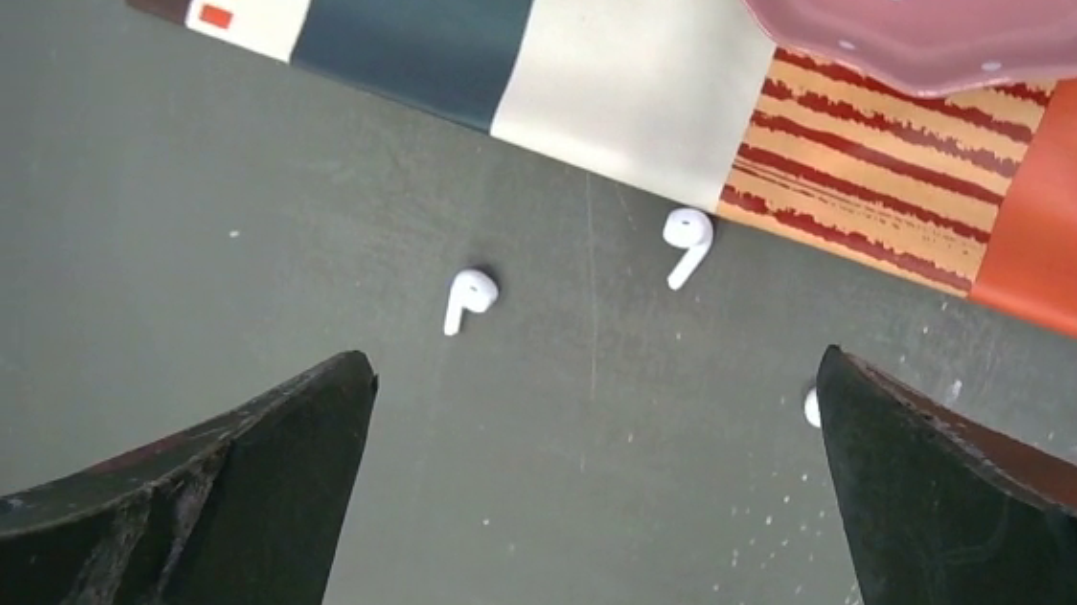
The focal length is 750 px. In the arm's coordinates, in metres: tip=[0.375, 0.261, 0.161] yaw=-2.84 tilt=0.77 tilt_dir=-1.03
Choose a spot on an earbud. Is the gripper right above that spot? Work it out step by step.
Earbud: pixel (687, 228)
Going straight down, the gripper lands at: (680, 271)
Error right in the image ≈ 0.003 m
Error up in the image ≈ 0.017 m
Image right, in the arm's axes = (cos(yaw), sin(yaw)) = (cos(-2.84), sin(-2.84)) = (-0.955, -0.297)
Image up, in the arm's axes = (-sin(yaw), cos(yaw)) = (0.297, -0.955)
Move = error right × image right + error up × image up = 0.003 × (-0.955, -0.297) + 0.017 × (0.297, -0.955) = (0.002, -0.017) m
Target = tip + move = (0.375, 0.261) + (0.002, -0.017) = (0.377, 0.244) m
Distance to move = √(0.002² + (-0.017)²) = 0.017 m
Lined up (within 0.02 m)? 0.017 < 0.02, so yes
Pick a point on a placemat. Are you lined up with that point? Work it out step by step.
Placemat: pixel (556, 20)
Going straight down, the gripper lands at: (680, 271)
Error right in the image ≈ -0.048 m
Error up in the image ≈ 0.095 m
Image right, in the arm's axes = (cos(yaw), sin(yaw)) = (cos(-2.84), sin(-2.84)) = (-0.955, -0.297)
Image up, in the arm's axes = (-sin(yaw), cos(yaw)) = (0.297, -0.955)
Move = error right × image right + error up × image up = -0.048 × (-0.955, -0.297) + 0.095 × (0.297, -0.955) = (0.074, -0.076) m
Target = tip + move = (0.375, 0.261) + (0.074, -0.076) = (0.449, 0.185) m
Distance to move = √(0.074² + (-0.076)²) = 0.106 m
Lined up (within 0.02 m)? 0.106 ≥ 0.02, so no
